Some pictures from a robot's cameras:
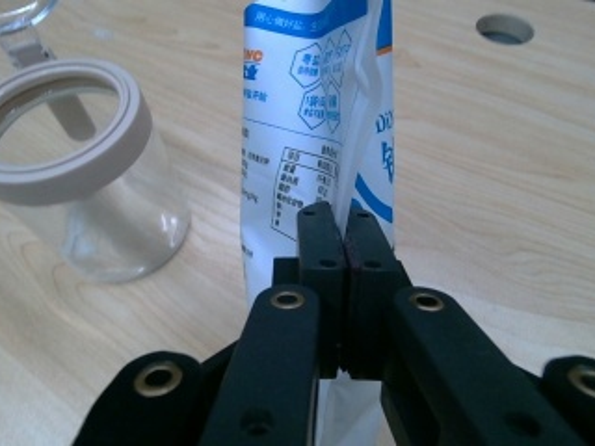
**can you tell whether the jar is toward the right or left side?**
left

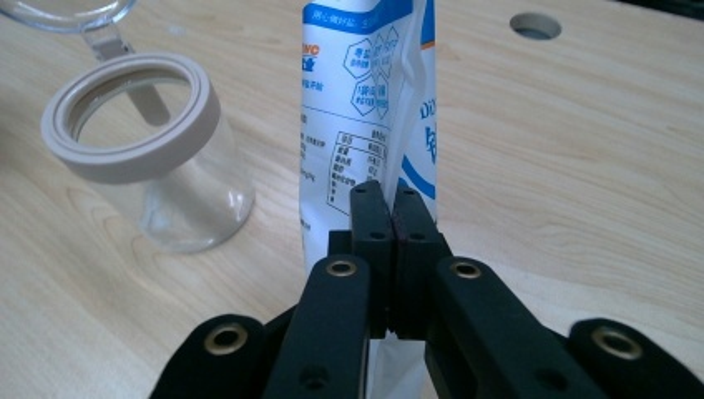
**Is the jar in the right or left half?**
left

